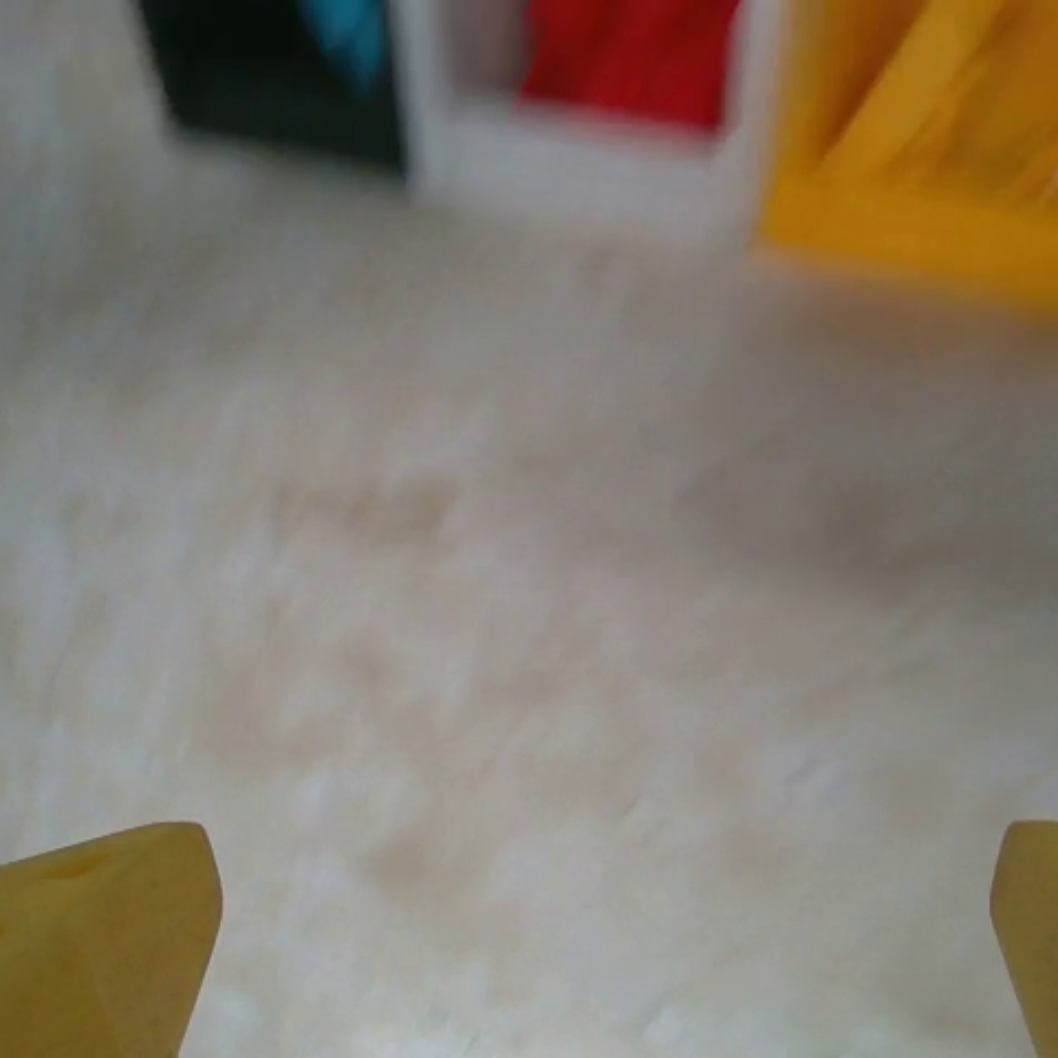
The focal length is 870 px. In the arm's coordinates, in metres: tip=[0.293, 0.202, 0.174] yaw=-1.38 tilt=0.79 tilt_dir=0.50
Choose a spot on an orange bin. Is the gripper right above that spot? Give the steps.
Orange bin: at (1021, 155)
Going straight down, the gripper lands at: (772, 822)
Offset right in the image ~ 0.084 m
Offset up in the image ~ 0.178 m
Image right, in the arm's axes = (cos(yaw), sin(yaw)) = (cos(-1.38), sin(-1.38)) = (0.190, -0.982)
Image up, in the arm's axes = (-sin(yaw), cos(yaw)) = (0.982, 0.190)
Move = offset right * image right + offset up * image up = 0.084 * (0.190, -0.982) + 0.178 * (0.982, 0.190) = (0.191, -0.049) m
New position = tip + move = (0.293, 0.202) + (0.191, -0.049) = (0.484, 0.153) m
Distance to move = sqrt(0.191**2 + (-0.049)**2) = 0.197 m
Lined up (within 0.02 m)? 0.197 >= 0.02, so no
